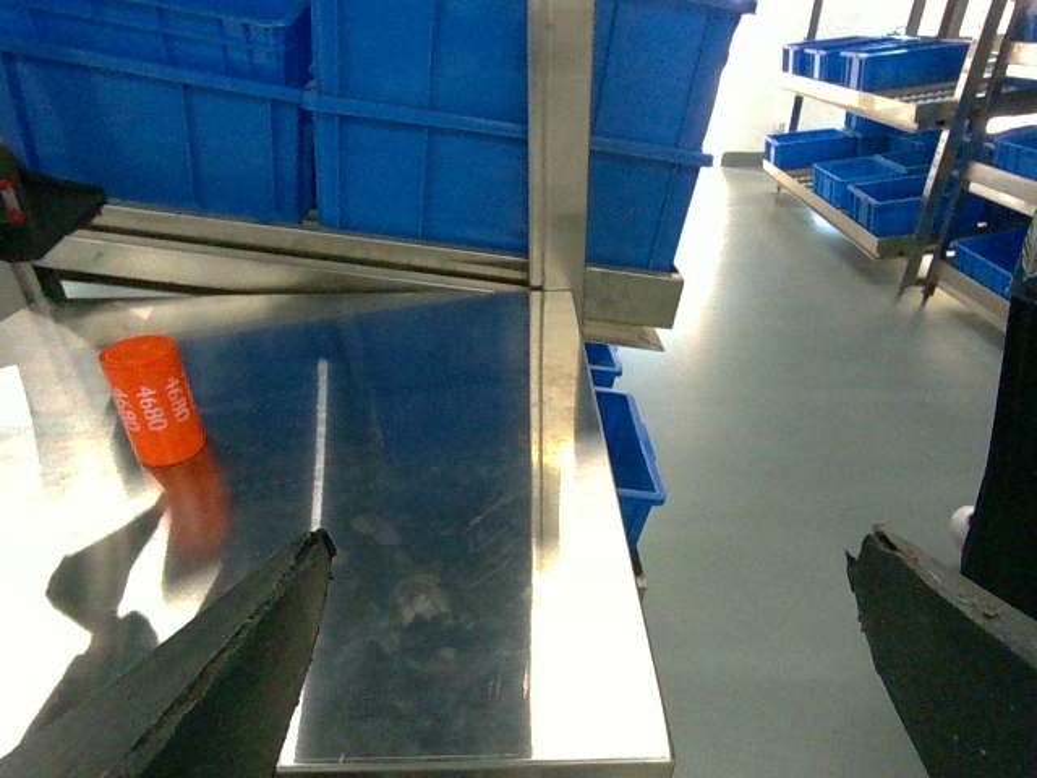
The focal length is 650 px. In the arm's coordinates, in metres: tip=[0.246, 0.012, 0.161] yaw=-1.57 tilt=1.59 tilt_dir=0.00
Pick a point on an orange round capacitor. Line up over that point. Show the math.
Orange round capacitor: at (141, 365)
Going straight down, the gripper lands: below the picture
Error right in the picture ≈ -0.271 m
Error up in the picture ≈ 0.308 m
Picture right, in the arm's axes = (cos(yaw), sin(yaw)) = (cos(-1.57), sin(-1.57)) = (0.001, -1.000)
Picture up, in the arm's axes = (-sin(yaw), cos(yaw)) = (1.000, 0.001)
Move = error right · picture right + error up · picture up = -0.271 · (0.001, -1.000) + 0.308 · (1.000, 0.001) = (0.308, 0.271) m
New position = tip + move = (0.246, 0.012) + (0.308, 0.271) = (0.554, 0.283) m
Length of the move = √(0.308² + 0.271²) = 0.410 m
Lined up to begin with (within 0.02 m)? 0.410 ≥ 0.02, so no
